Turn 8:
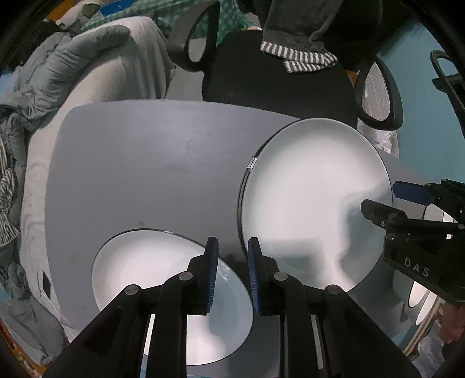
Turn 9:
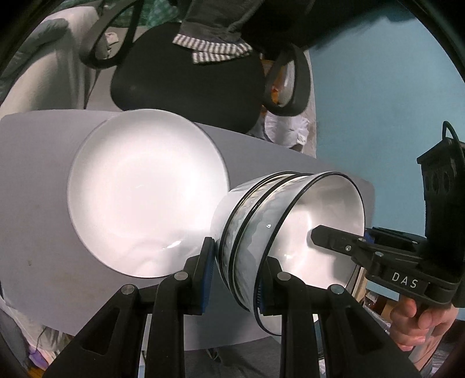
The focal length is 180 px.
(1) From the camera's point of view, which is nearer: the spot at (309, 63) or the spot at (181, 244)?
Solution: the spot at (181, 244)
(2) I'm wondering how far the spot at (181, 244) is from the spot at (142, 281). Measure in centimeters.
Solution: 8.5 cm
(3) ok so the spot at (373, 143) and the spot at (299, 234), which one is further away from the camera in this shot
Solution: the spot at (373, 143)
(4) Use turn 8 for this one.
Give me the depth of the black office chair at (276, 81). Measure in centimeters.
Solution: 39.8 cm
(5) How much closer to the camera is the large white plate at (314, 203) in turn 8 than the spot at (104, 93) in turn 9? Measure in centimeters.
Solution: 50.1 cm
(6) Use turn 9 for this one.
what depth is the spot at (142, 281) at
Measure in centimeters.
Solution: 20.0 cm
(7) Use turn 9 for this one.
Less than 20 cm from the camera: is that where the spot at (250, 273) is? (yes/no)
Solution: yes
